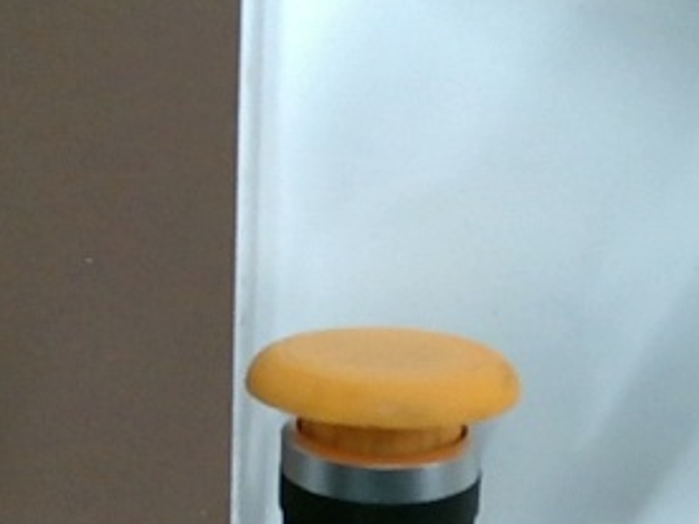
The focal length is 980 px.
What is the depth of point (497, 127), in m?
0.263
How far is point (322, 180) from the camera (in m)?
0.271
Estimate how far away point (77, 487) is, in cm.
34.4
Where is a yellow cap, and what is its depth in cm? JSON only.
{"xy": [373, 391], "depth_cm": 14.7}
